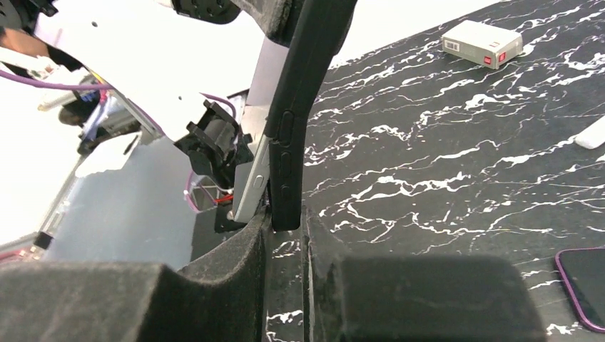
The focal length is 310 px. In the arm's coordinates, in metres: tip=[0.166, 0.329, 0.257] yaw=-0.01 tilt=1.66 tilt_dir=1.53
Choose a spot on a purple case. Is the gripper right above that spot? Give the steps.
Purple case: at (583, 318)
Where the gripper would land: below the image
Error right in the image ≈ 0.174 m
Error up in the image ≈ 0.002 m
Image right, in the arm's axes = (cos(yaw), sin(yaw)) = (cos(-0.01), sin(-0.01)) = (1.000, -0.010)
Image up, in the arm's axes = (-sin(yaw), cos(yaw)) = (0.010, 1.000)
Move = error right × image right + error up × image up = 0.174 × (1.000, -0.010) + 0.002 × (0.010, 1.000) = (0.174, 0.000) m
Goal = tip + move = (0.166, 0.329) + (0.174, 0.000) = (0.340, 0.329) m
Distance to move = √(0.174² + 0.000²) = 0.174 m
Lined up (within 0.02 m)? 0.174 ≥ 0.02, so no
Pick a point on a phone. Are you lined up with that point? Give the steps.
Phone: at (581, 263)
Where the gripper would land: below the image
Error right in the image ≈ 0.197 m
Error up in the image ≈ 0.046 m
Image right, in the arm's axes = (cos(yaw), sin(yaw)) = (cos(-0.01), sin(-0.01)) = (1.000, -0.010)
Image up, in the arm's axes = (-sin(yaw), cos(yaw)) = (0.010, 1.000)
Move = error right × image right + error up × image up = 0.197 × (1.000, -0.010) + 0.046 × (0.010, 1.000) = (0.197, 0.044) m
Goal = tip + move = (0.166, 0.329) + (0.197, 0.044) = (0.363, 0.373) m
Distance to move = √(0.197² + 0.044²) = 0.202 m
Lined up (within 0.02 m)? 0.202 ≥ 0.02, so no
